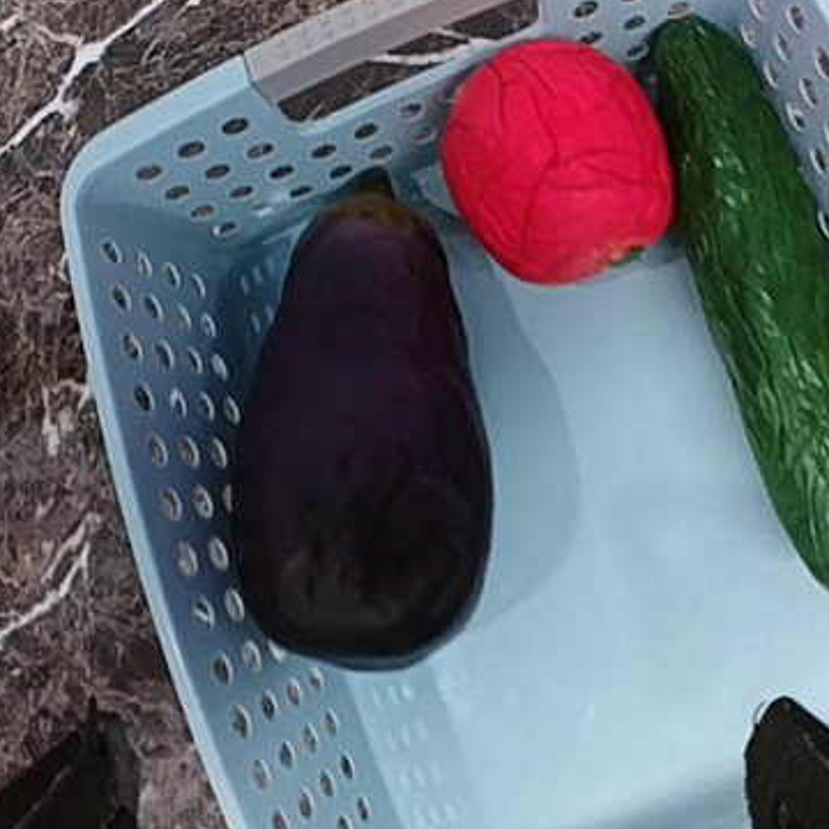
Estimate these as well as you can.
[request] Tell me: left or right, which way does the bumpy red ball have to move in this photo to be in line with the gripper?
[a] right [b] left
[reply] [b]
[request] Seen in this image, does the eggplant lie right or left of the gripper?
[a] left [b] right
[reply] [a]
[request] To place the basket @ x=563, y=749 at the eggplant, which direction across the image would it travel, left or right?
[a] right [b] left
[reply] [b]
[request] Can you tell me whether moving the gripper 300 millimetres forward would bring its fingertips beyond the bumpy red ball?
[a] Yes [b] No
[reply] [a]
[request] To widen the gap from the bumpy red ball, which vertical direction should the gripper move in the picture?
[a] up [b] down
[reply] [b]
